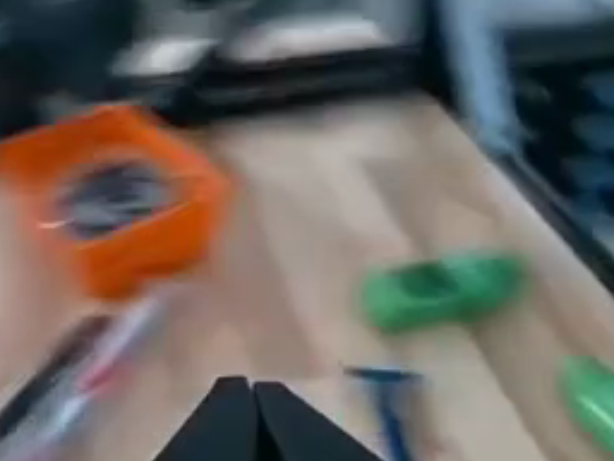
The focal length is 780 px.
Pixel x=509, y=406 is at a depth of 43.9 cm.
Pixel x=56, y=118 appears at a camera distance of 59.3 cm.
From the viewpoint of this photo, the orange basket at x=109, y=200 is 52.8 cm away.
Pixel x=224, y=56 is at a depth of 69.9 cm.
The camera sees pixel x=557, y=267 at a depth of 53.9 cm.
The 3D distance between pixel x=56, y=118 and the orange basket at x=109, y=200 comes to 11.0 cm.
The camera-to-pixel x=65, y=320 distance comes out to 48.6 cm.
